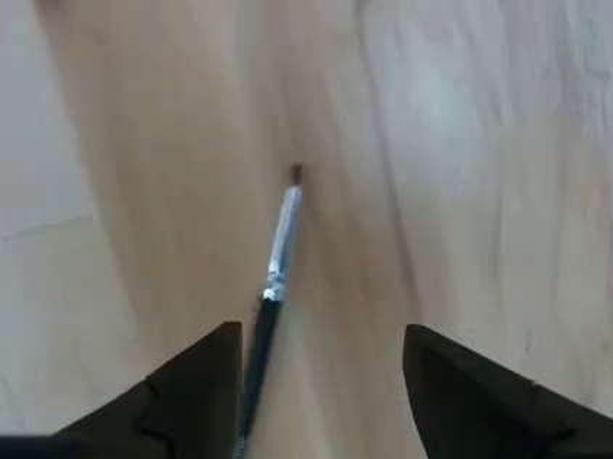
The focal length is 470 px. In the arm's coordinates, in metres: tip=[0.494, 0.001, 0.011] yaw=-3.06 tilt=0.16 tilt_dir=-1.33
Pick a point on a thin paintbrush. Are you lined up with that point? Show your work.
Thin paintbrush: pixel (273, 294)
Going straight down, the gripper lands at: (320, 315)
Gap right in the image: about -0.014 m
Gap up in the image: about 0.006 m
Image right, in the arm's axes = (cos(yaw), sin(yaw)) = (cos(-3.06), sin(-3.06)) = (-0.997, -0.082)
Image up, in the arm's axes = (-sin(yaw), cos(yaw)) = (0.082, -0.997)
Move = gap right * image right + gap up * image up = -0.014 * (-0.997, -0.082) + 0.006 * (0.082, -0.997) = (0.014, -0.005) m
Goal = tip + move = (0.494, 0.001) + (0.014, -0.005) = (0.508, -0.004) m
Distance to move = sqrt(0.014^2 + (-0.005)^2) = 0.015 m
Lined up (within 0.02 m)? 0.015 < 0.02, so yes
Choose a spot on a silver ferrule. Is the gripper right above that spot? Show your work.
Silver ferrule: pixel (281, 254)
Going straight down, the gripper lands at: (320, 315)
Gap right in the image: about -0.012 m
Gap up in the image: about 0.017 m
Image right, in the arm's axes = (cos(yaw), sin(yaw)) = (cos(-3.06), sin(-3.06)) = (-0.997, -0.082)
Image up, in the arm's axes = (-sin(yaw), cos(yaw)) = (0.082, -0.997)
Move = gap right * image right + gap up * image up = -0.012 * (-0.997, -0.082) + 0.017 * (0.082, -0.997) = (0.013, -0.016) m
Goal = tip + move = (0.494, 0.001) + (0.013, -0.016) = (0.507, -0.015) m
Distance to move = sqrt(0.013^2 + (-0.016)^2) = 0.021 m
Lined up (within 0.02 m)? 0.021 >= 0.02, so no
